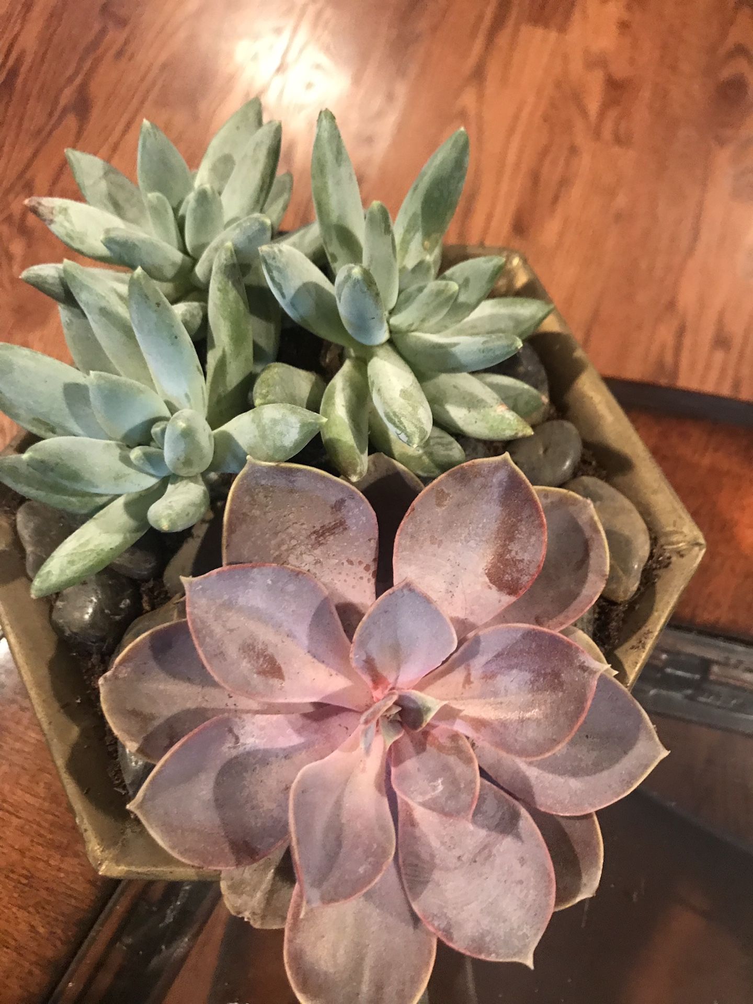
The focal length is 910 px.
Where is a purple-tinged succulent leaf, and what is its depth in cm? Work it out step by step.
Pixel: (235, 784)
Endpoints: (155, 839), (351, 712)
Span in pixels = √((351 − 155)² + (839 − 712)²) = 234 px
Real span ≈ 5.1 cm
Depth = focal length × real span ÷ span in pixels = 910 × 5.1 ÷ 234 = 19.8 cm
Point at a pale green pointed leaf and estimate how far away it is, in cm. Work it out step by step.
Pixel: (227, 340)
Endpoints: (227, 421), (229, 244)
Span in pixels = √((229 − 227)² + (421 − 244)²) = 177 px
Real span ≈ 4.5 cm
Depth = focal length × real span ÷ span in pixels = 910 × 4.5 ÷ 177 = 23.1 cm
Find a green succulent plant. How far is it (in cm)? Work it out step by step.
Pixel: (401, 319)
Endpoints: (326, 112), (450, 467)
Span in pixels = √((450 − 326)² + (467 − 112)²) = 376 px
Real span ≈ 9.7 cm
Depth = focal length × real span ÷ span in pixels = 910 × 9.7 ÷ 376 = 23.5 cm
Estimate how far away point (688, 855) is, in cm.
31.2
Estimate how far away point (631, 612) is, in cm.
25.6
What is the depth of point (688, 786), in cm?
32.5
